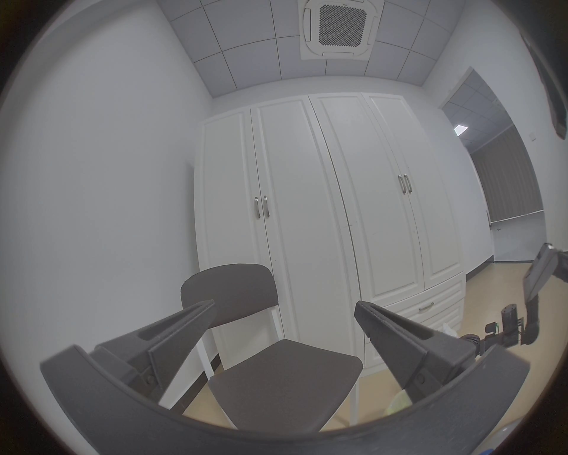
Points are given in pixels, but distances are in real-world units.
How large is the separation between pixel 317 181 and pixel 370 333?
75.1 cm

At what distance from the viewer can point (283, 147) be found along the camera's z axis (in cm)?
78.9

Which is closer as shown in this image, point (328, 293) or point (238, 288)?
point (238, 288)

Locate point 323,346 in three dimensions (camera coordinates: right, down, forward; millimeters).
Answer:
(202, 596, 641)

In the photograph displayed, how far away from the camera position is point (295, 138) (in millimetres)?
790

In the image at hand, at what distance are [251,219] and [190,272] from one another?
0.617 m

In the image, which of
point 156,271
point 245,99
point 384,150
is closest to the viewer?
point 156,271

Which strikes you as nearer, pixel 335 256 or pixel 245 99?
pixel 335 256

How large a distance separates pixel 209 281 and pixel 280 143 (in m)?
0.768

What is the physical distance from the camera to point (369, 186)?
2.365ft

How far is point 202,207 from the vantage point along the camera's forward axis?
0.790 m

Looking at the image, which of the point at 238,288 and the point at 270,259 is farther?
the point at 270,259

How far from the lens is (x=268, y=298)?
2.002ft

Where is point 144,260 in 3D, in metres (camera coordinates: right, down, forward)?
(-0.695, 0.164, 0.595)

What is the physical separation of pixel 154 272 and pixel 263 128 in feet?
3.337

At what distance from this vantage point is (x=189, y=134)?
111.6cm

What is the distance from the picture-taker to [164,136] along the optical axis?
81.5 cm

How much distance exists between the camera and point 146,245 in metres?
0.626

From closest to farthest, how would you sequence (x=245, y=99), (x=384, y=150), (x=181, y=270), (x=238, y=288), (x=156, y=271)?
1. (x=238, y=288)
2. (x=156, y=271)
3. (x=384, y=150)
4. (x=181, y=270)
5. (x=245, y=99)

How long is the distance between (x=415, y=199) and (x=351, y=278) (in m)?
0.581

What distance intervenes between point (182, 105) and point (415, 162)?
1881 millimetres

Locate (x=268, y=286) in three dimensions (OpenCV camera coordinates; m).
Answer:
(-0.066, 0.248, 0.633)

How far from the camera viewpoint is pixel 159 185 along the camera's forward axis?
30.35 inches
